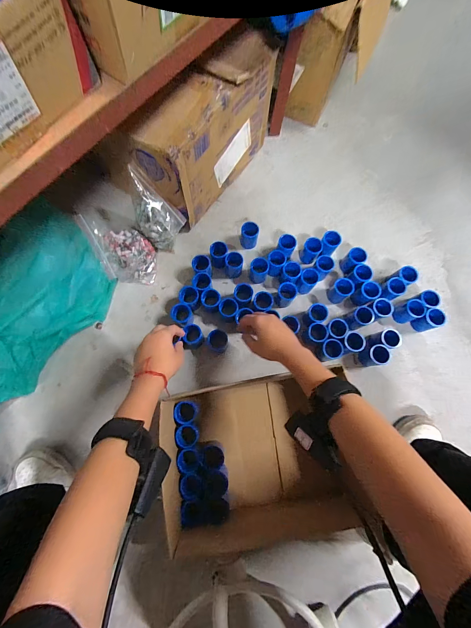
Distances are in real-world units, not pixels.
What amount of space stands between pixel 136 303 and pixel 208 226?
0.798 feet

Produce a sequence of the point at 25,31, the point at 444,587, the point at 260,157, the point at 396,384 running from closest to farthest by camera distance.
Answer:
the point at 444,587, the point at 25,31, the point at 396,384, the point at 260,157

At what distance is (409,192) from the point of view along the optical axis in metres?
0.68

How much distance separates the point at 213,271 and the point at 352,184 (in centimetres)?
42.5

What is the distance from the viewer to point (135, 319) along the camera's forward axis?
60.7 centimetres

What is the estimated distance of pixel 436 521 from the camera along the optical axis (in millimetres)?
197

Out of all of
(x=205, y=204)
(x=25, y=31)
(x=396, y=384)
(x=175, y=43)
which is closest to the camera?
(x=25, y=31)

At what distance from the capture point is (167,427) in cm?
44.7

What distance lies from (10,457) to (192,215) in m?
0.59

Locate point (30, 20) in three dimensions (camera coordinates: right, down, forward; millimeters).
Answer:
(-173, -247, 231)

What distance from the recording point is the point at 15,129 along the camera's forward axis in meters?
0.28

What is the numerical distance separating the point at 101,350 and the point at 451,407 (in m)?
0.73

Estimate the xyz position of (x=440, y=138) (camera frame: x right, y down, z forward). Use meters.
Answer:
(0.541, -0.464, 0.723)

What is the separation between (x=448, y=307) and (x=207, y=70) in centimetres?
67.3

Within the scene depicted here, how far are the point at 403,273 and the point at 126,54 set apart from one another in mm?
574

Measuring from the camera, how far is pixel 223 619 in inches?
14.25

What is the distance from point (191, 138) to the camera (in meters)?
0.44

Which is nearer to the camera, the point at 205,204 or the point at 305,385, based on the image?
the point at 305,385

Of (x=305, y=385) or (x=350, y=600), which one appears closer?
(x=305, y=385)

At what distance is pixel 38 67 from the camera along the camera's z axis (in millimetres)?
259

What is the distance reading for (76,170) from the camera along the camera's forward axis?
58.2 centimetres

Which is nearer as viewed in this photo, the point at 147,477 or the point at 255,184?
the point at 147,477

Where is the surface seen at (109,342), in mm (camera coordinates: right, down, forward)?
(-271, 62, 587)
